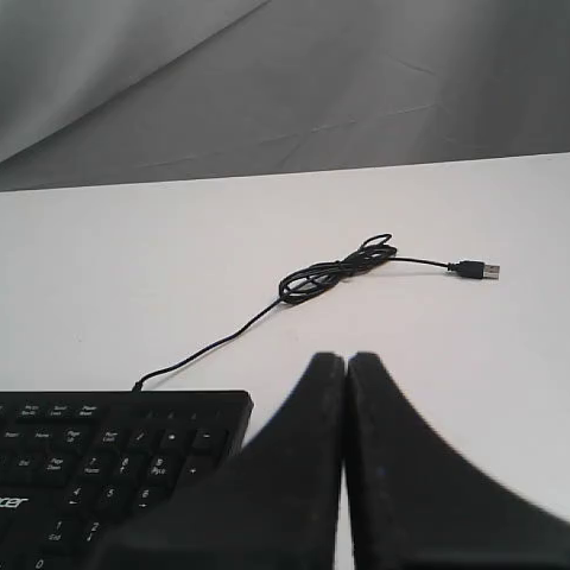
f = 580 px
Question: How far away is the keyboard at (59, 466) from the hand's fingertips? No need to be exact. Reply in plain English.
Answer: The keyboard at (59, 466) is 268mm away.

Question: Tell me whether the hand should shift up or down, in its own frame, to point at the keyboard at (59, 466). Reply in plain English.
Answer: Move the gripper down.

